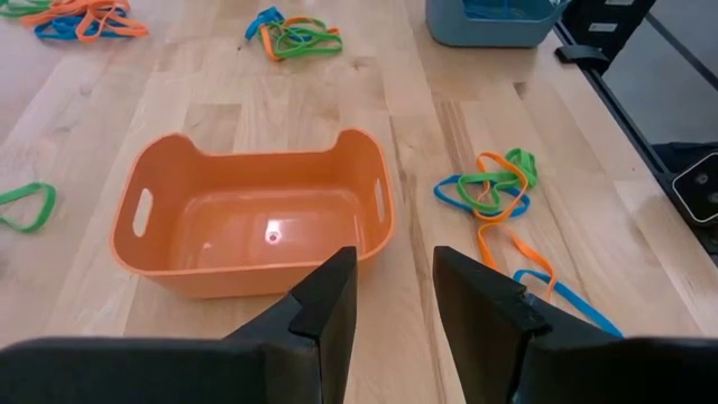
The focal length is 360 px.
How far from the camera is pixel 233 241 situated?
25.7 cm

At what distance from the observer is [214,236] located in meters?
0.258

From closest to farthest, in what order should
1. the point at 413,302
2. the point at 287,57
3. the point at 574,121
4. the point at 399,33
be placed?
1. the point at 413,302
2. the point at 574,121
3. the point at 287,57
4. the point at 399,33

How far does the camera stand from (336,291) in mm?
76

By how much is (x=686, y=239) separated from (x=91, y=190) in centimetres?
46.7

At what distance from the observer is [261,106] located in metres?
0.345

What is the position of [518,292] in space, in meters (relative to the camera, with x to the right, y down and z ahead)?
(0.032, 0.018, 0.074)

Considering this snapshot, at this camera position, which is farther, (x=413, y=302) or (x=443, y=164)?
(x=443, y=164)

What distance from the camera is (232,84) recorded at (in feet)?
1.181

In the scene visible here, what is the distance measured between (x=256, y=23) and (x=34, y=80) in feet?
0.723

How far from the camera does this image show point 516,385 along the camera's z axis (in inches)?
2.39

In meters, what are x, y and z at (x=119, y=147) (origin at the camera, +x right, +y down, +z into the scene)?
(-0.205, -0.049, 0.304)

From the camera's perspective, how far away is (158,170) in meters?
0.236

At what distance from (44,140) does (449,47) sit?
40.9cm

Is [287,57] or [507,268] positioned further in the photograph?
[287,57]

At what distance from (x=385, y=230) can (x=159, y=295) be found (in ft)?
0.500

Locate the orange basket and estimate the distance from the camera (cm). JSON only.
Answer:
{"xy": [252, 219], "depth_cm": 26.8}

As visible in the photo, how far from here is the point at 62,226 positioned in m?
0.259
